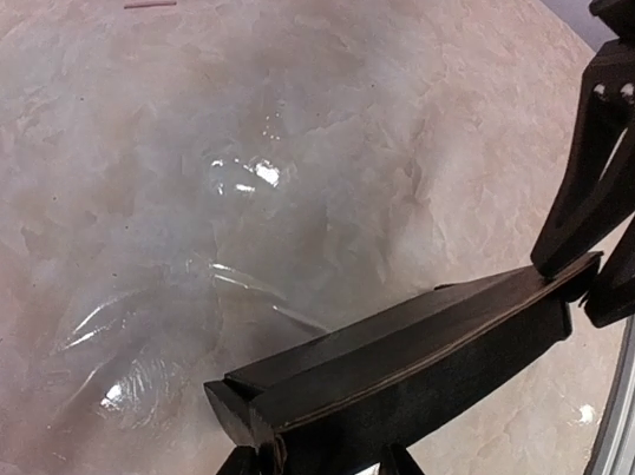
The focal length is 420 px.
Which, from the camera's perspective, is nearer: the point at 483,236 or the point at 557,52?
the point at 483,236

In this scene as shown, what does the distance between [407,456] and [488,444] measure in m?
0.157

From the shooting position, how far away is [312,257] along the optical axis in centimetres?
20.7

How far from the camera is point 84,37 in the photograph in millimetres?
211

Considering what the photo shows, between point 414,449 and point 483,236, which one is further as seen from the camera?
point 483,236

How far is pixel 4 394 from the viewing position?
0.462 ft

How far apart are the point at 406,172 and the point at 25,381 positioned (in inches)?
9.10

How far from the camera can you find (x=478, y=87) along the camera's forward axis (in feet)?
0.970

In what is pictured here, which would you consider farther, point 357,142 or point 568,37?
point 568,37

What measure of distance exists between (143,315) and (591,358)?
289 millimetres

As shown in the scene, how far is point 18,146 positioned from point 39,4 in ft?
0.394

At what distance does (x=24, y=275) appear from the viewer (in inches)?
6.34

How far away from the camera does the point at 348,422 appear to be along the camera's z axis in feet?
0.303

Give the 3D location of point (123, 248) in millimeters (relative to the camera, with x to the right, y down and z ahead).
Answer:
(-91, 4, 181)

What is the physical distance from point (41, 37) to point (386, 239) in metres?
0.248

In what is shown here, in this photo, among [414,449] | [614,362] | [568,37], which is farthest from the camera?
[568,37]

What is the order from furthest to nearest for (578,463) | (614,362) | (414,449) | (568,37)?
(568,37) > (614,362) > (578,463) > (414,449)

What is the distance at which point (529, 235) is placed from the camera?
0.854 feet

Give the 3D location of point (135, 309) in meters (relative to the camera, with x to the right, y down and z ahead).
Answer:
(-0.082, 0.032, 0.173)

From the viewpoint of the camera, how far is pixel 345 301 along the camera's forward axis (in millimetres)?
205

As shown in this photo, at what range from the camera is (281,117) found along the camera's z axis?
23.0cm

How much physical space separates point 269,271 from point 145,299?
0.197 feet

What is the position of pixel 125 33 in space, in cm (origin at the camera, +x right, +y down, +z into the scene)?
(-11.8, -12.8, 22.0)
